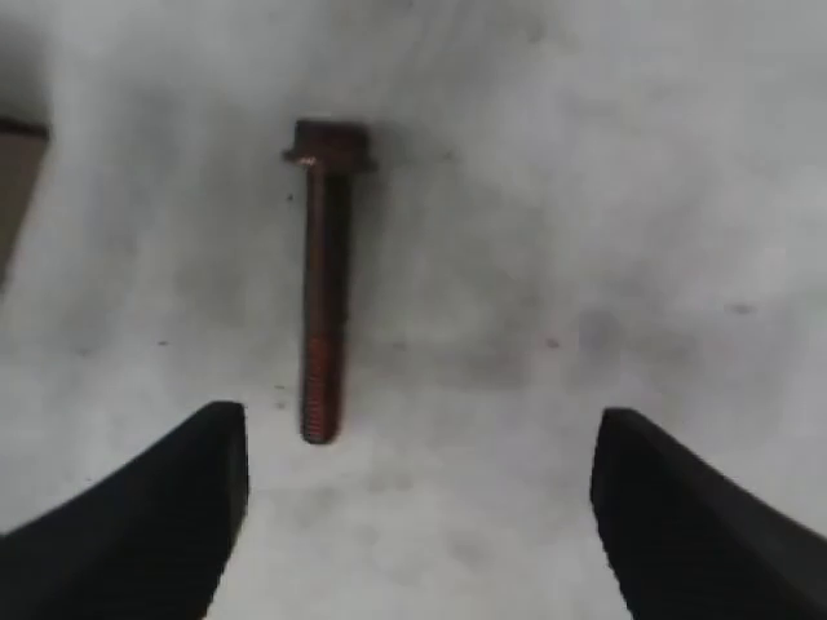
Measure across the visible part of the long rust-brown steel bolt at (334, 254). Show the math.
True size ~ 6.3 cm
Edges: (327, 121), (342, 387)
Size in pixels = sqrt((342 - 327)**2 + (387 - 121)**2) = 266 px
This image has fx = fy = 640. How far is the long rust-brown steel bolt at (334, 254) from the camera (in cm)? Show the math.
Depth = focal length * true size / size in pixels = 640 * 6.3 / 266 = 15.2 cm
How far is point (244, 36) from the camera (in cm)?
14.8
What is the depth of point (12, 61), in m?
0.150
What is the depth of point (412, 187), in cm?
15.2
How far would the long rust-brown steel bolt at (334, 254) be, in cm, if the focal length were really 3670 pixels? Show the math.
Depth = focal length * true size / size in pixels = 3670 * 6.3 / 266 = 86.9 cm
